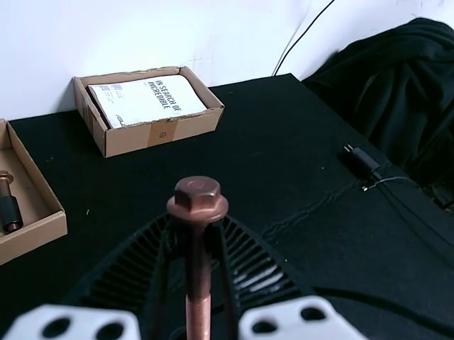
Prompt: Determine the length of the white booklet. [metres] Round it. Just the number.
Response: 0.14

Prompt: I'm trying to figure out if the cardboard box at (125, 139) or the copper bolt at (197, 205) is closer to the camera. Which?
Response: copper bolt

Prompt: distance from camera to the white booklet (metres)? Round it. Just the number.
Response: 0.44

